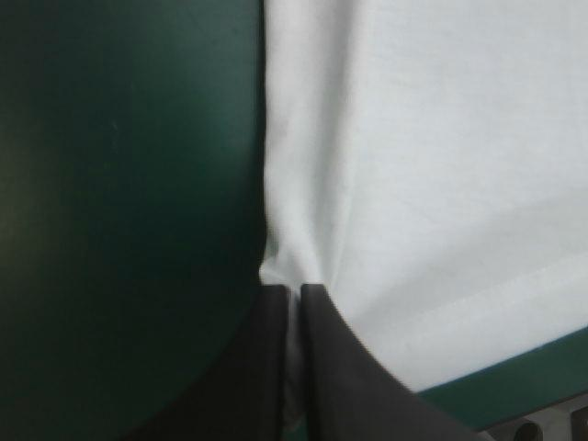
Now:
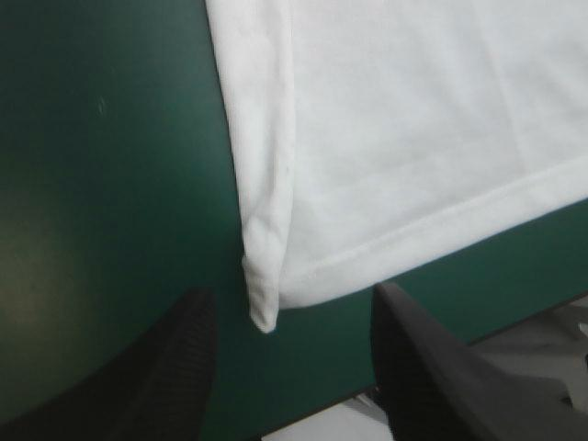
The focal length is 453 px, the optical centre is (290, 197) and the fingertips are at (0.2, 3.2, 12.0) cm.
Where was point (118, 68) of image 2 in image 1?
[140, 85]
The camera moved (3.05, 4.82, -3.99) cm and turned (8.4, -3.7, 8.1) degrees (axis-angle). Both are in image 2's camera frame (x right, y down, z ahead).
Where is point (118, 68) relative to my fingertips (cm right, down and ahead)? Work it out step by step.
In image 1: (140, 85)
Lens distortion: small
With the camera's turn undone = (140, 85) rotated by (-8.4, 3.7, -8.1) degrees = (166, 174)
Parallax in y = 174 - 68 = 106 px
Pixels from centre = 174 - 197 = -23 px
Depth = (focal length * move down - pixels from centre * move ahead) / parallax = (453 * 4.82 - (-23) * (-3.99)) / 106 = (2183.46 - 91.77) / 106 = 2091.69 / 106 = 19.7 cm
Right of the camera = (x - centre x) * depth / focal length = (118 - 290) * 19.7 / 453 = -7.5 cm
Down from the camera = (y - centre y) * depth / focal length = (68 - 197) * 19.7 / 453 = -5.6 cm
Offset = (right, down, depth) - fingertips = (-7.5, -5.6, 19.7) - (0.2, 3.2, 12.0) = (-7.7, -8.8, 7.7) cm
If I closed now, would that point be between the fingertips? no
